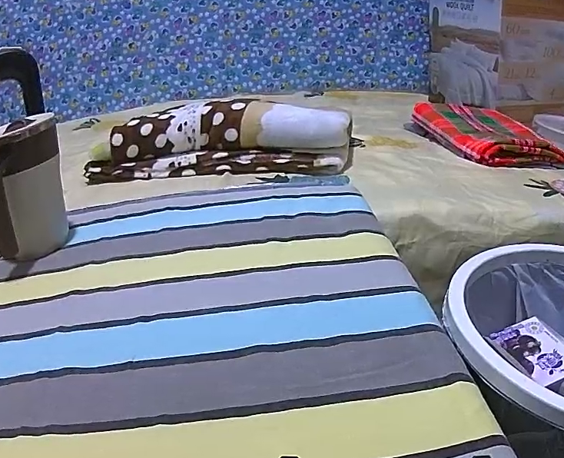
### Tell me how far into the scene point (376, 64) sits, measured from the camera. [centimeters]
155.1

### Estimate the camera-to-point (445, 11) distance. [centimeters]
133.8

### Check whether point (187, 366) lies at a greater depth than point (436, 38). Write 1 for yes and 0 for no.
0

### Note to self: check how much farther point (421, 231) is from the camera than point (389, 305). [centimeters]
34.7

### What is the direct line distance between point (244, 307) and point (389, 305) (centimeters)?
10.5

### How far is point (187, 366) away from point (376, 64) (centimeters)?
147.1

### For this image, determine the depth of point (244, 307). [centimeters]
34.0

